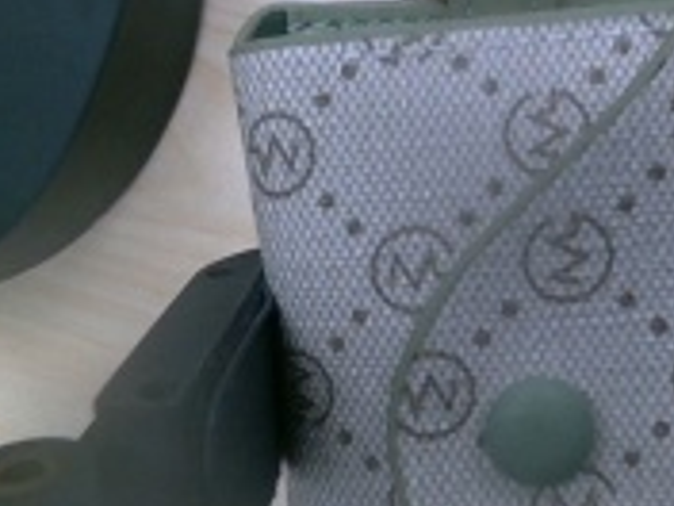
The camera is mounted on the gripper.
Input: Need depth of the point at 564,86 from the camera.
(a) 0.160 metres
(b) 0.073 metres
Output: (b)
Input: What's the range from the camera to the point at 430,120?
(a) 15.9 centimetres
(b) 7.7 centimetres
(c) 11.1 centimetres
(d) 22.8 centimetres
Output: (b)
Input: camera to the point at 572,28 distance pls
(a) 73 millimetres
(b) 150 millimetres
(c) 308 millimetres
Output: (a)
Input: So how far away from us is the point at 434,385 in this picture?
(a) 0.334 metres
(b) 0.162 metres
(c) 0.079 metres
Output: (c)
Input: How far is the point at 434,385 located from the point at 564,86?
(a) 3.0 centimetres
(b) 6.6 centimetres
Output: (a)
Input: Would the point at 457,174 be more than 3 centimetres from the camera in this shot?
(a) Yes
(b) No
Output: (a)
